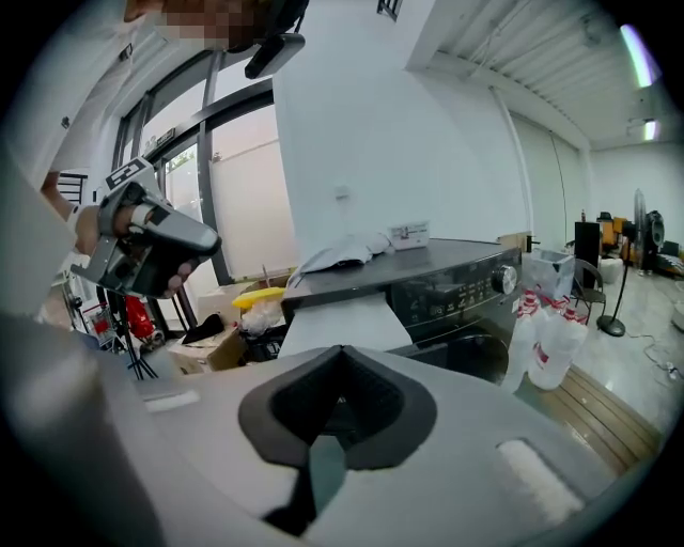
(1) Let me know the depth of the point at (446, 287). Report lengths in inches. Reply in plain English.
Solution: The camera is separated from the point at (446, 287) by 10.4 inches.
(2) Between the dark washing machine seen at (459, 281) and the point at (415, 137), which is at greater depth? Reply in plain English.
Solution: Of the two, the dark washing machine seen at (459, 281) and the point at (415, 137), the farther is the point at (415, 137).
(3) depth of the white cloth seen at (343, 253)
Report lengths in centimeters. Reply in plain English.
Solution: The camera sees the white cloth seen at (343, 253) at a depth of 44.2 centimeters.
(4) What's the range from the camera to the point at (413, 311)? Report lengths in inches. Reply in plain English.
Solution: Relative to the camera, the point at (413, 311) sits at a depth of 10.6 inches.
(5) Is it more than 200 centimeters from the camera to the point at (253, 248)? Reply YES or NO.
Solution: NO.
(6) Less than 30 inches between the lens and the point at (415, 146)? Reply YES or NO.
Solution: NO.
